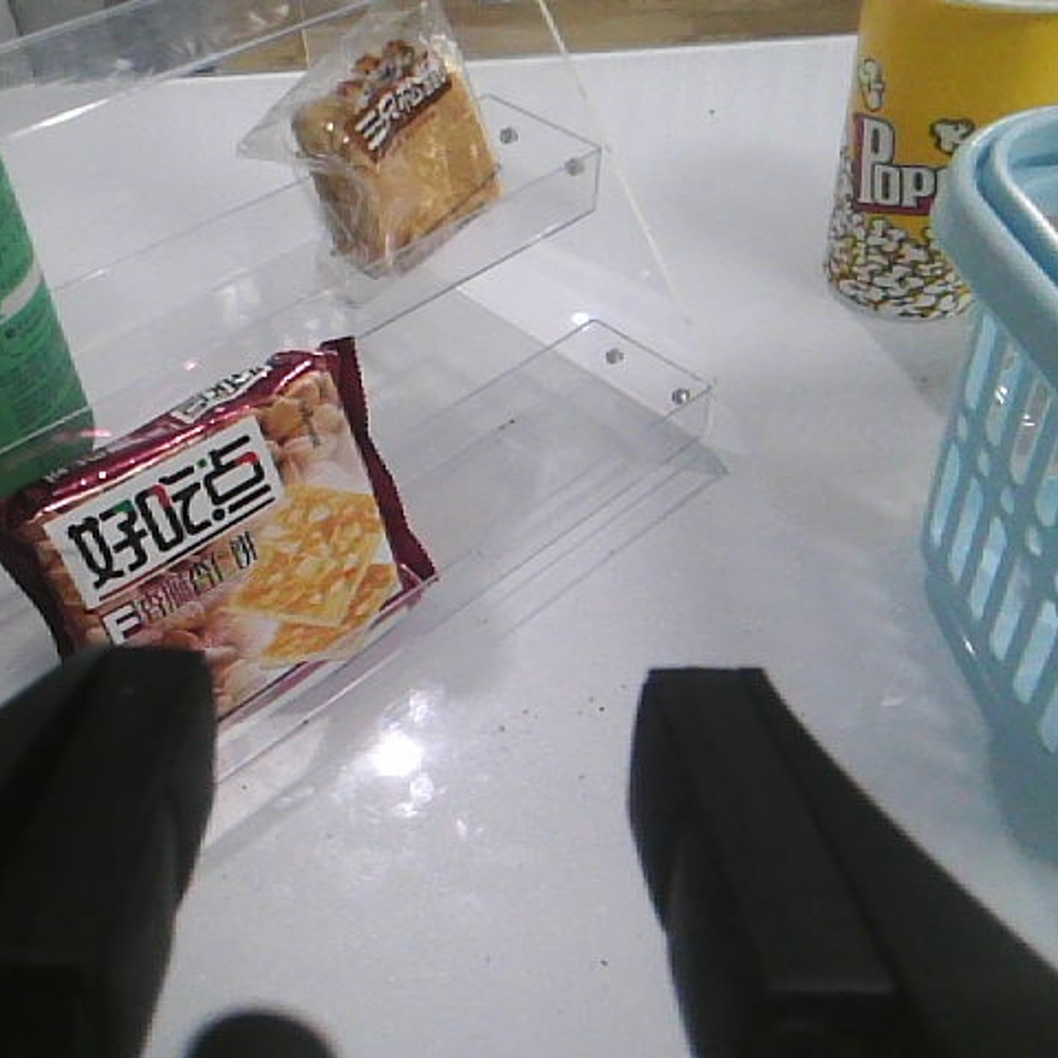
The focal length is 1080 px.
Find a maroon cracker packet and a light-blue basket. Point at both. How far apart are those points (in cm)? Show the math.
Maroon cracker packet: at (225, 541), depth ≈ 38.2 cm
Light-blue basket: at (1052, 554), depth ≈ 35.0 cm
Gap across the image ≈ 27.2 cm
Depth gap = 38.2 − 35.0 = 3.2 cm
Distance = √(gap across the image² + depth gap²) = √(27.2² + 3.2²) = 27.4 cm
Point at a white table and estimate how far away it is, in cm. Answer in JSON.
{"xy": [479, 818], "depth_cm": 40.0}
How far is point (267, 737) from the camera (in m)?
0.426
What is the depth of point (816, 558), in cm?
47.9
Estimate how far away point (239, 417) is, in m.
0.375
